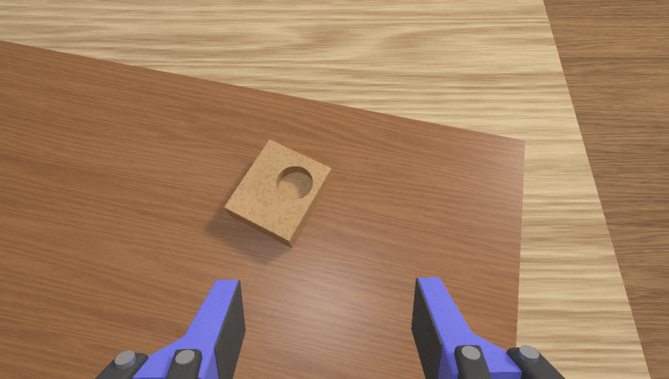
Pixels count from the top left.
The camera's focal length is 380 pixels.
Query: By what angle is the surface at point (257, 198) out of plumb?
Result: 90°
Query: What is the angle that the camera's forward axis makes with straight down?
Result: 23°
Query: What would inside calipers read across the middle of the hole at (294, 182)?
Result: 2.8 cm
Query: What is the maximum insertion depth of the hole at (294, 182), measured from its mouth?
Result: 1.2 cm
